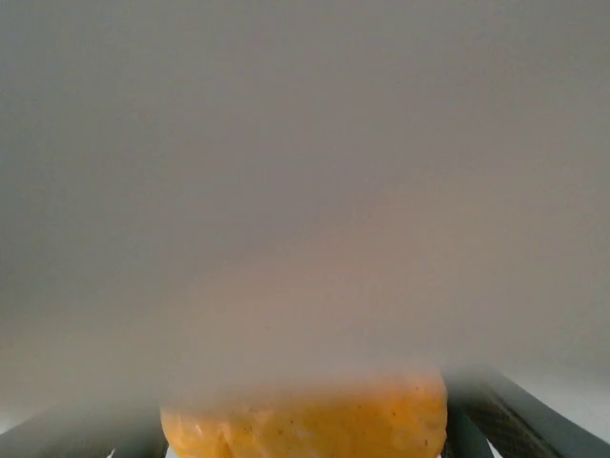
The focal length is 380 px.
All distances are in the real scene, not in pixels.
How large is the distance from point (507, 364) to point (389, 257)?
0.107 meters

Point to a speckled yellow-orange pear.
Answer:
(305, 419)

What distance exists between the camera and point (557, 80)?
16.1 cm

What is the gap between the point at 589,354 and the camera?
123mm

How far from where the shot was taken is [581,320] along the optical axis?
127 mm

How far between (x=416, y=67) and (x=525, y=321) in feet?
0.442

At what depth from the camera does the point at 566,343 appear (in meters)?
0.126

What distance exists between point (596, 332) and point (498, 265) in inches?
1.42

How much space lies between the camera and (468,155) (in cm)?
16.6

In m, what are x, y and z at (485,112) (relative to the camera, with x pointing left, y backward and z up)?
(-0.083, -0.170, 0.052)

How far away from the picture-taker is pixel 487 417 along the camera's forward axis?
7.3 centimetres

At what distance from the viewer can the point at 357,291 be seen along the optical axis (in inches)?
6.87

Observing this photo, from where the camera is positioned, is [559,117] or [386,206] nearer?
[559,117]

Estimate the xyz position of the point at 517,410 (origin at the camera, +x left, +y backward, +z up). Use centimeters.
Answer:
(-3.9, -6.7, -3.3)

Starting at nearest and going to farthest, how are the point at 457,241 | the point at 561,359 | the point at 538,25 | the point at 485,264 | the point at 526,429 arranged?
the point at 526,429
the point at 561,359
the point at 485,264
the point at 538,25
the point at 457,241

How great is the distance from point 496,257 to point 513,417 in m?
0.092

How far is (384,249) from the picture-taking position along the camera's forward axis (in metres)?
0.236

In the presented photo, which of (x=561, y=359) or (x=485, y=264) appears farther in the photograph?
(x=485, y=264)
